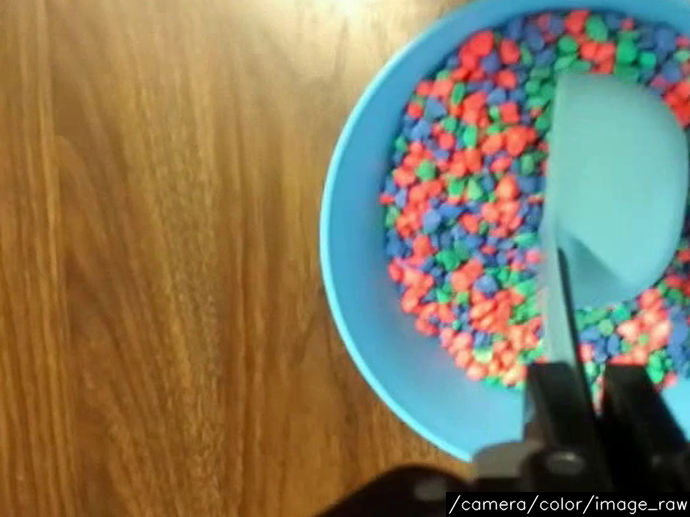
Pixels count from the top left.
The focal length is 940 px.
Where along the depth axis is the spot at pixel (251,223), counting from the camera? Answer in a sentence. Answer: From the lens, the spot at pixel (251,223) is about 416 mm away.
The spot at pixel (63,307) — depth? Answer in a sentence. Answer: The camera is separated from the spot at pixel (63,307) by 447 mm.
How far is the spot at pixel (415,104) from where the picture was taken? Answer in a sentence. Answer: In this image, the depth of the spot at pixel (415,104) is roughly 342 mm.
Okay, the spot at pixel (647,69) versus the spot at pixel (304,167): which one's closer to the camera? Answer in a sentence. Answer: Of the spot at pixel (647,69) and the spot at pixel (304,167), the shallower in depth is the spot at pixel (647,69).
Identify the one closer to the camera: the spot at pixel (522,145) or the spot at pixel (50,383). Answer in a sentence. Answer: Comparing the spot at pixel (522,145) and the spot at pixel (50,383), the smaller distance from the camera belongs to the spot at pixel (522,145).
